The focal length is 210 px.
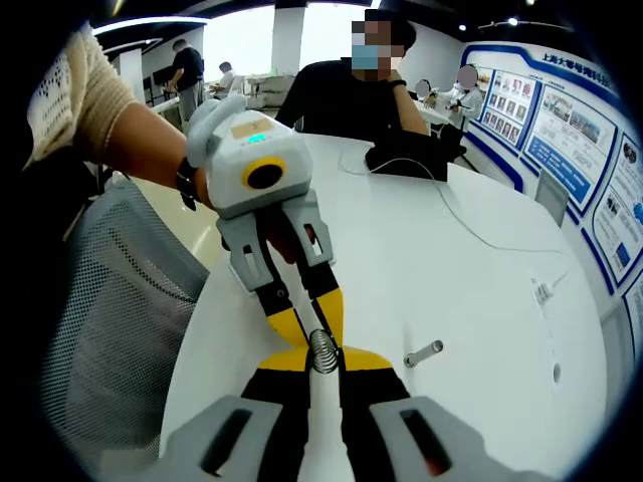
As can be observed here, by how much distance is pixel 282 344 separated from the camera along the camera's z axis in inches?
7.89

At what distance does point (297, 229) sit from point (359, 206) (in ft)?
0.758

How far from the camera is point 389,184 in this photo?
433 mm

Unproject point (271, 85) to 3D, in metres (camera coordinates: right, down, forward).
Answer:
(-1.117, -3.399, 3.377)

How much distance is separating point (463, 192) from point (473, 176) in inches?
7.76

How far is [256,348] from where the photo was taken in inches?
7.63

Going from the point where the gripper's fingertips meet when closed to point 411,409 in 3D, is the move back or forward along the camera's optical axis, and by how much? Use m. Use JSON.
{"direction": "back", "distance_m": 0.078}

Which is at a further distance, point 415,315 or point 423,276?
point 423,276

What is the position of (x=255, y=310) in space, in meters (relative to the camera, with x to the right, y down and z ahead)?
(-0.078, 0.071, 0.223)

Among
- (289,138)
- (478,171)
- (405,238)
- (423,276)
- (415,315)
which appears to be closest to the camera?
(289,138)

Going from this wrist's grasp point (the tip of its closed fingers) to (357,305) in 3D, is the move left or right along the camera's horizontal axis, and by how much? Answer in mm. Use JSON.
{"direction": "right", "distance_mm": 33}

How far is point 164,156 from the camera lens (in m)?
0.175

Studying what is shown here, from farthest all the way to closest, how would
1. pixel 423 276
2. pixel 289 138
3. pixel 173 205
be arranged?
pixel 173 205 > pixel 423 276 > pixel 289 138

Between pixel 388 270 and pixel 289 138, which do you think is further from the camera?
pixel 388 270

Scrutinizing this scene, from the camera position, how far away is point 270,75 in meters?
3.160

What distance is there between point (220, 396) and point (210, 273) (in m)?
0.155

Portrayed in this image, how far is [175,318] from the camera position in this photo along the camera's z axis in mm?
232

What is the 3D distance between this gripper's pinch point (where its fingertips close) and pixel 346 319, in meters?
0.104

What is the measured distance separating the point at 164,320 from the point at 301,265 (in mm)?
221

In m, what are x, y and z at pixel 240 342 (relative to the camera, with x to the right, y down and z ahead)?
(-0.089, 0.100, 0.195)

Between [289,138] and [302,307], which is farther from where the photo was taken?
[302,307]

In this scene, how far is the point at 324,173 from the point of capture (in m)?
0.436

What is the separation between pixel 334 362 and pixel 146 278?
241 millimetres

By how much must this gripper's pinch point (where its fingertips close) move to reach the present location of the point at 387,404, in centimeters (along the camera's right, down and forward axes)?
(1.6, -1.2, -7.4)

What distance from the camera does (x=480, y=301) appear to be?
25.0 centimetres

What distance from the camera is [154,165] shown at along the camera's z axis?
174mm

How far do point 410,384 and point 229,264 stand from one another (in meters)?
0.262
